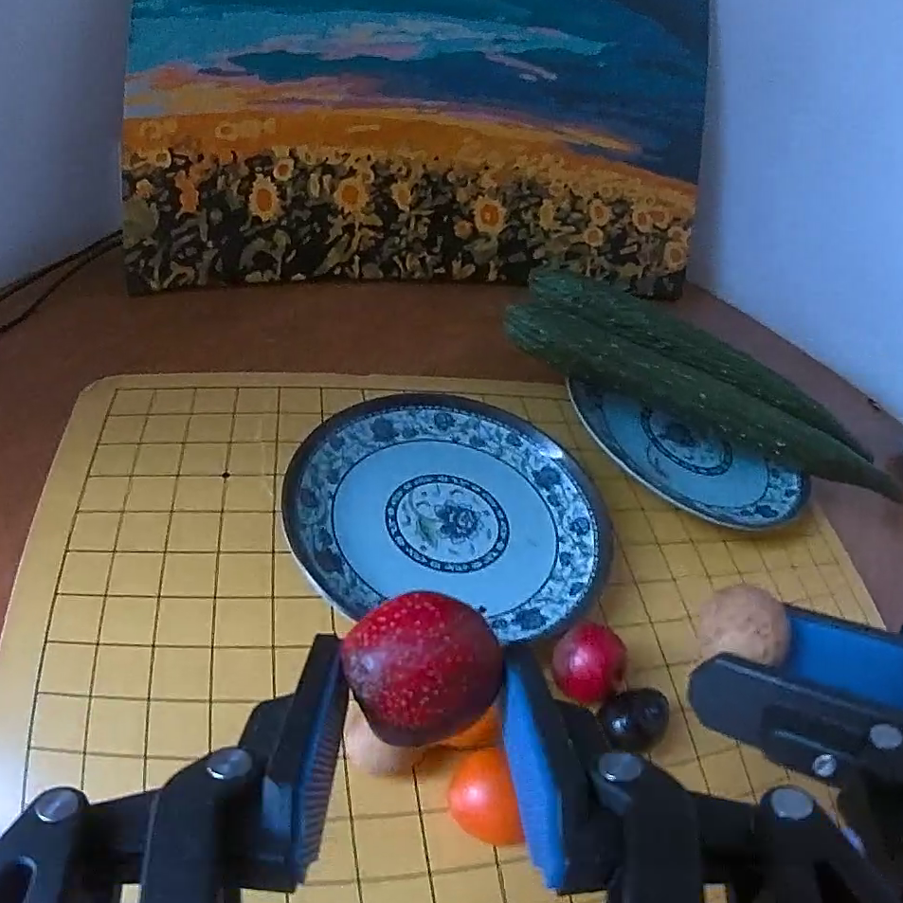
Input: A time-of-flight sensor at the camera times light round trips. Which gives the longer round trip: the loose orange fruits or the speckled dark-red plum?
Output: the loose orange fruits
Input: At a constant speed, which of the loose orange fruits or the speckled dark-red plum would the camera reach sooner if heading straight for it?
Output: the speckled dark-red plum
